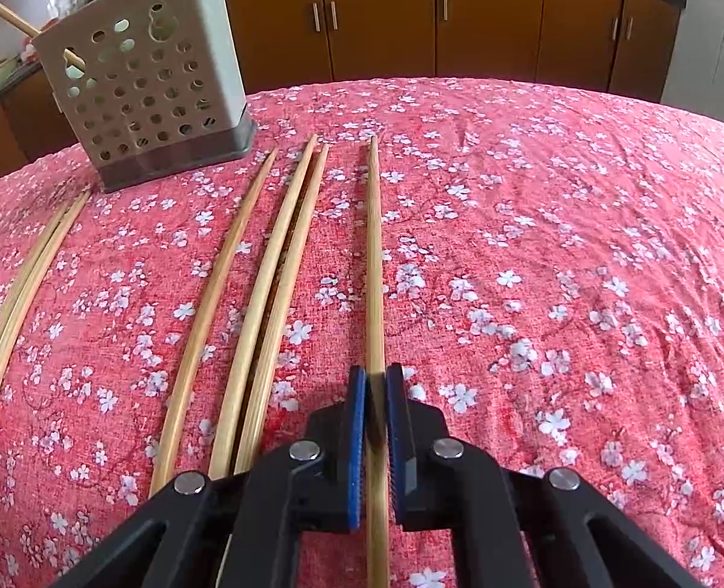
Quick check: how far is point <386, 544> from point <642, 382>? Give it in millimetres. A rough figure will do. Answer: 112
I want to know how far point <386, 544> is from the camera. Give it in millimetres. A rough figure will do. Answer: 94
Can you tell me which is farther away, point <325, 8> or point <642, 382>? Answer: point <325, 8>
